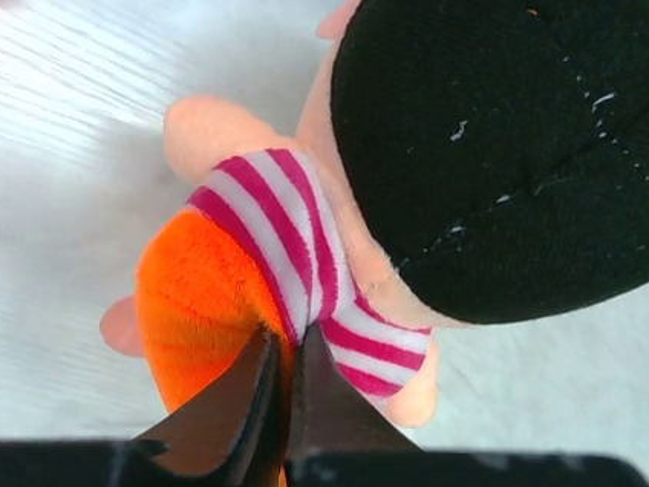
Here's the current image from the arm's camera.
dist the spot at (585,319) to the spot at (100,339) (cm): 29.4
the spot at (152,183) distance from viewpoint (cm): 26.3
distance from camera to the spot at (358,307) (cm): 14.7
